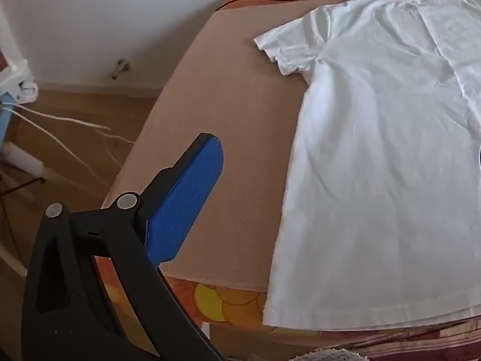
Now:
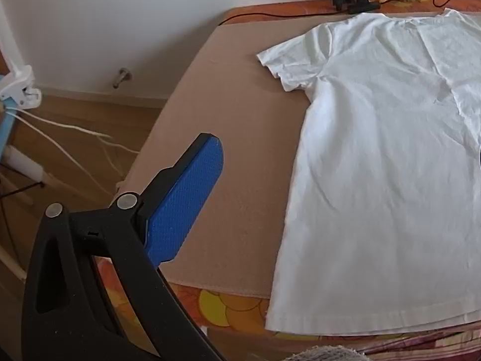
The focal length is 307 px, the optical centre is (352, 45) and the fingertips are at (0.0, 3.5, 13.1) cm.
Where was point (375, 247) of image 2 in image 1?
[376, 237]
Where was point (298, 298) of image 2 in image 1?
[296, 291]
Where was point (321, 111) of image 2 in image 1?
[319, 94]
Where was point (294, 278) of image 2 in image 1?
[292, 271]
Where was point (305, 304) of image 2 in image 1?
[303, 298]
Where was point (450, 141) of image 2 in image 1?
[454, 124]
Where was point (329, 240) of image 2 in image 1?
[328, 230]
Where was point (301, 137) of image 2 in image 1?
[299, 122]
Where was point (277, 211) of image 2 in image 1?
[274, 199]
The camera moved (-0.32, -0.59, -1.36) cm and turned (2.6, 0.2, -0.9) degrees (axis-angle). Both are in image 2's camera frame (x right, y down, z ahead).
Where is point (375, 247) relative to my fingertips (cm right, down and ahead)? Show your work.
In image 1: (376, 237)
Lens distortion: too large to triangulate
Estimated depth ≈ 23.0 cm
Right of the camera ≈ 2.0 cm
Down from the camera ≈ 17.9 cm
From the fingertips = (right, down, depth) - fingertips = (2.0, 17.9, 23.0) - (0.0, 3.5, 13.1) = (2.0, 14.4, 9.9) cm
Is that point where the fingertips would close? no
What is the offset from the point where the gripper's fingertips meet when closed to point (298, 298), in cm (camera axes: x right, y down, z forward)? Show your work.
In image 1: (296, 291)
Lens distortion: too large to triangulate
Estimated depth ≈ 18.6 cm
Right of the camera ≈ -4.5 cm
Down from the camera ≈ 20.8 cm
From the fingertips = (right, down, depth) - fingertips = (-4.5, 20.8, 18.6) - (0.0, 3.5, 13.1) = (-4.5, 17.3, 5.5) cm
Is that point where the fingertips would close? no
